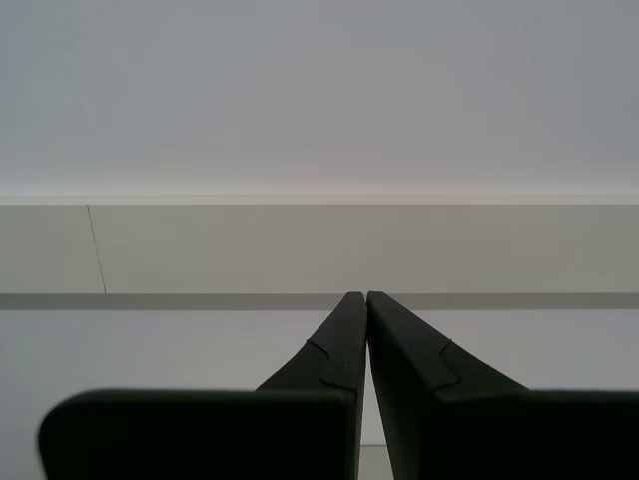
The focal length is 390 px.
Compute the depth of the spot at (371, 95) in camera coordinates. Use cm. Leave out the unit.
41.7
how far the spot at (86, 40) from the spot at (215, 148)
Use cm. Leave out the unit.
16.7
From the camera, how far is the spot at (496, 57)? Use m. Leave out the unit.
0.405
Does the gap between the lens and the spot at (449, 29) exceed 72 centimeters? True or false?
False
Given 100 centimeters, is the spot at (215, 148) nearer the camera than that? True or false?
True
